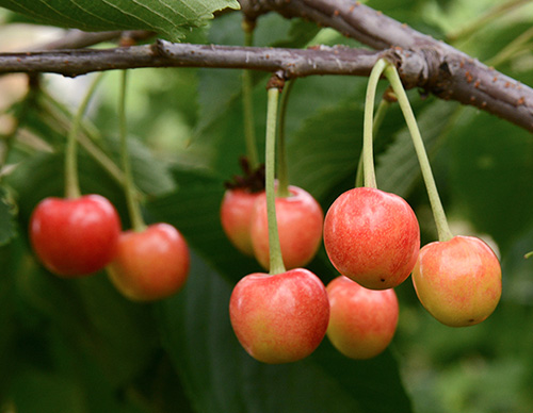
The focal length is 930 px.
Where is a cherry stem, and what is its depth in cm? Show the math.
Pixel: (271, 182)
Edge pixels: (269, 88), (275, 274)
Span in pixels = √((275 − 269)² + (274 − 88)²) = 186 px
True span ≈ 4.2 cm
Depth = focal length × true span / span in pixels = 930 × 4.2 / 186 = 21.0 cm
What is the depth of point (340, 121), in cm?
28.1
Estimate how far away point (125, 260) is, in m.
0.271
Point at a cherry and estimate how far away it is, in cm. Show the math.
Pixel: (372, 237)
Edge pixels: (343, 193), (400, 283)
Span in pixels = √((400 − 343)² + (283 − 193)²) = 107 px
True span ≈ 2.2 cm
Depth = focal length × true span / span in pixels = 930 × 2.2 / 107 = 19.1 cm
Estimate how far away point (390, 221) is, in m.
0.188
